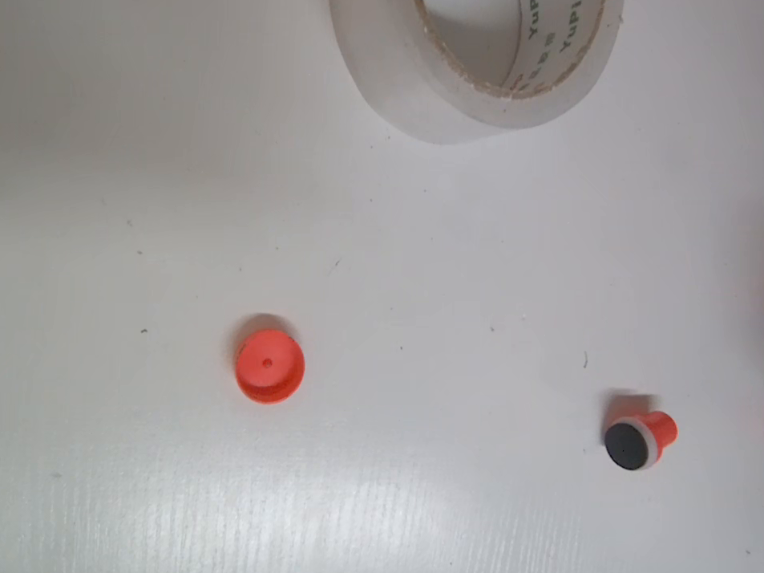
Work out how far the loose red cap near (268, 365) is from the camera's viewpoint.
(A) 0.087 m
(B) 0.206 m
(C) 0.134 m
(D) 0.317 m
B
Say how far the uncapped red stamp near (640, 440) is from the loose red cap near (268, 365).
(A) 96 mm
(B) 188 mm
B
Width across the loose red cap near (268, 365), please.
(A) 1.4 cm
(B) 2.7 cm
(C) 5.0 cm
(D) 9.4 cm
B
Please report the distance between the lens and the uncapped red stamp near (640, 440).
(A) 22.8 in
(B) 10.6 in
B
